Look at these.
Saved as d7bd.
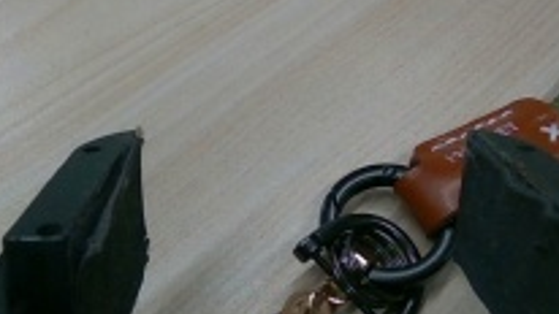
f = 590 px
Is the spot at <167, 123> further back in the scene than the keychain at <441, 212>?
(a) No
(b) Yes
(b) Yes
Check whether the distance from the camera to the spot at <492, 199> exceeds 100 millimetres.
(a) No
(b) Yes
(a) No
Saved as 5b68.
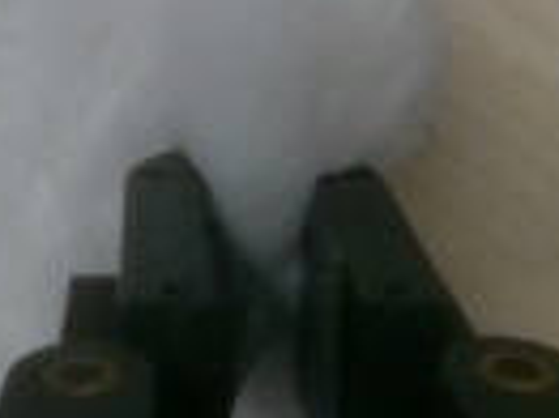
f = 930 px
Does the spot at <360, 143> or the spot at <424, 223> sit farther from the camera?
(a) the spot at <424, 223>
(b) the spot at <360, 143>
(a) the spot at <424, 223>
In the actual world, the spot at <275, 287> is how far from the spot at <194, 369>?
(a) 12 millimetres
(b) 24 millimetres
(b) 24 millimetres
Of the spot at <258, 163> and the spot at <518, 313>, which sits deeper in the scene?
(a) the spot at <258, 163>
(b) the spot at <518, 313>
(b) the spot at <518, 313>
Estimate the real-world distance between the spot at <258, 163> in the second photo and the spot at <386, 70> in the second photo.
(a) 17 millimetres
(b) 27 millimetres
(a) 17 millimetres
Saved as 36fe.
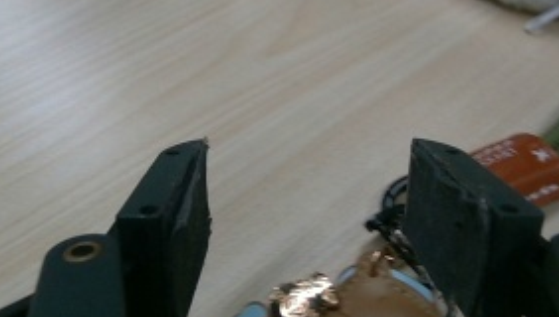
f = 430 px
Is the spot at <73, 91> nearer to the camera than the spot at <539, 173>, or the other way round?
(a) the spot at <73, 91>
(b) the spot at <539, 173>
(b) the spot at <539, 173>
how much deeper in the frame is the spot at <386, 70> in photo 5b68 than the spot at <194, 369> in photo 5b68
21 millimetres
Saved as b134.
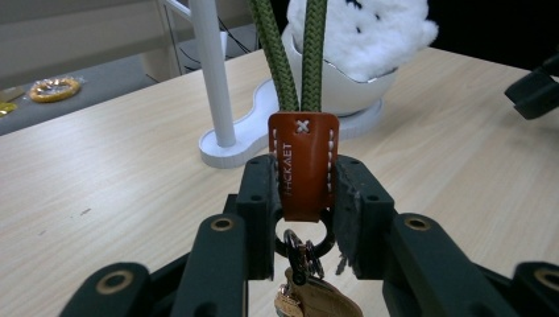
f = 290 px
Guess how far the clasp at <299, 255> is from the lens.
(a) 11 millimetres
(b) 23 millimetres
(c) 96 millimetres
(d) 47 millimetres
(c) 96 millimetres
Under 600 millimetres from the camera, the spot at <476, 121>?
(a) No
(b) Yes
(b) Yes
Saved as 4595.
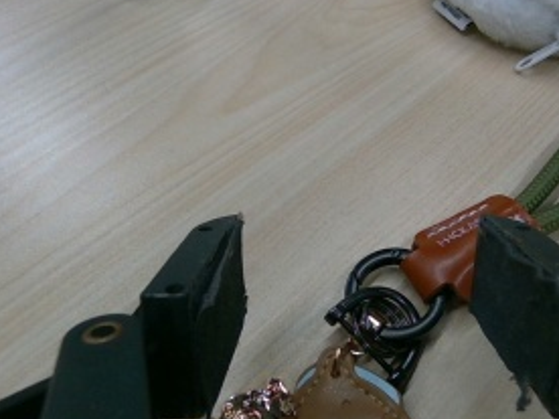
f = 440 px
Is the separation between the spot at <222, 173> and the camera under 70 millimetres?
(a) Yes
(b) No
(b) No
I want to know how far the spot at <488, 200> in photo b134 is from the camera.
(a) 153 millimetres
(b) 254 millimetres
(b) 254 millimetres
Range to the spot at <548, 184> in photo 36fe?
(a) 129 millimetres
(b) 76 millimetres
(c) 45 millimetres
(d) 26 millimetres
(a) 129 millimetres
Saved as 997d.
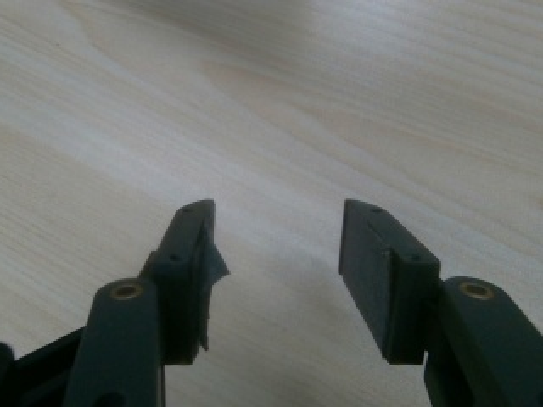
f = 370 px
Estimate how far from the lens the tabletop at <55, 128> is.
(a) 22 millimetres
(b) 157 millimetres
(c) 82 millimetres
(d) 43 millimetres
(b) 157 millimetres
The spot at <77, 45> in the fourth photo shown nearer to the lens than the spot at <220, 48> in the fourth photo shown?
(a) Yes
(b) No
(b) No
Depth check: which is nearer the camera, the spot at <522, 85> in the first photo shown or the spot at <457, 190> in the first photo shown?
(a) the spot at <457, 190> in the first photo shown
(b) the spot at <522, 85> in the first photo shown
(a) the spot at <457, 190> in the first photo shown
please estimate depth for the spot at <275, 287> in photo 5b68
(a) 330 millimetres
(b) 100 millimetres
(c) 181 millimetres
(b) 100 millimetres
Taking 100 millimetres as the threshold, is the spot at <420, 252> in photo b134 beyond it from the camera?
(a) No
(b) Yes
(a) No
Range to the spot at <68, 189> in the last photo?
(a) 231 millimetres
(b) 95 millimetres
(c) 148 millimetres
(c) 148 millimetres
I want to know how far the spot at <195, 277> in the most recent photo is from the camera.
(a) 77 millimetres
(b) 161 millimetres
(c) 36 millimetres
(a) 77 millimetres
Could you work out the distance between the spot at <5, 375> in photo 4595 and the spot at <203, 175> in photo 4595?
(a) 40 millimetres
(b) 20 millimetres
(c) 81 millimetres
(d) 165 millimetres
(c) 81 millimetres
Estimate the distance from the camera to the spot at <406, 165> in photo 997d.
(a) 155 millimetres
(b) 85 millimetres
(a) 155 millimetres
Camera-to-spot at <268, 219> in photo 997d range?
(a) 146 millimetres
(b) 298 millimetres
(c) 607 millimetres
(a) 146 millimetres
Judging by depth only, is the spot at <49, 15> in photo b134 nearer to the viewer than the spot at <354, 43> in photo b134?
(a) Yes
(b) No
(b) No
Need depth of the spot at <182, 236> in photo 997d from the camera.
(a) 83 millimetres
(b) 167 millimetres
(a) 83 millimetres
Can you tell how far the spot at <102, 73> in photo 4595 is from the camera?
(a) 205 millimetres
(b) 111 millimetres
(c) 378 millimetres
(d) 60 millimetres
(a) 205 millimetres
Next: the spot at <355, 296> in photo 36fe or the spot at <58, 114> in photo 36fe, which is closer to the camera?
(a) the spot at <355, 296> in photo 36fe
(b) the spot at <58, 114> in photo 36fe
(a) the spot at <355, 296> in photo 36fe
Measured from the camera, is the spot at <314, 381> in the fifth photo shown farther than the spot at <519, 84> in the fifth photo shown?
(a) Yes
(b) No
(b) No
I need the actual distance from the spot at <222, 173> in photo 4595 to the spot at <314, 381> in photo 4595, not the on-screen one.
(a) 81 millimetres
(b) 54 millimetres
(a) 81 millimetres
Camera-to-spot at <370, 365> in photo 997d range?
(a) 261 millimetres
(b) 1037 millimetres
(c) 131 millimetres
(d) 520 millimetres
(c) 131 millimetres
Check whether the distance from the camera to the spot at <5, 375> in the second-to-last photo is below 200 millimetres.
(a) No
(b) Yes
(b) Yes
